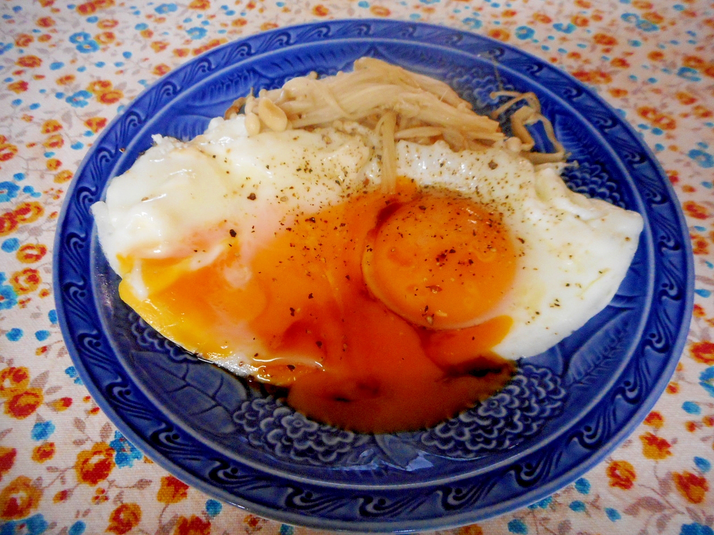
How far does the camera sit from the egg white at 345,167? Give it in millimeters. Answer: 164 mm
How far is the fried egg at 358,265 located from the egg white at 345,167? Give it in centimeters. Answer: 3.4 cm
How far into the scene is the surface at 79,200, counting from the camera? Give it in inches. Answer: 6.3 in
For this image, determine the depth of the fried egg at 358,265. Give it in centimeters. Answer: 16.8 cm
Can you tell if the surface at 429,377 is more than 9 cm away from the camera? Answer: yes
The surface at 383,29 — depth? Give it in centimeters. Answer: 20.2 cm
